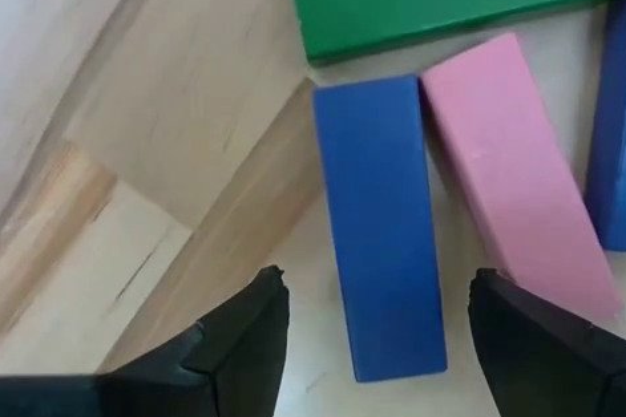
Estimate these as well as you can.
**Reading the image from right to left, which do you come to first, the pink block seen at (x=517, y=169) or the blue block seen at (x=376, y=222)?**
The pink block.

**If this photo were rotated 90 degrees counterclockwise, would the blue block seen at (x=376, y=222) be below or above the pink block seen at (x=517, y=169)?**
Below.

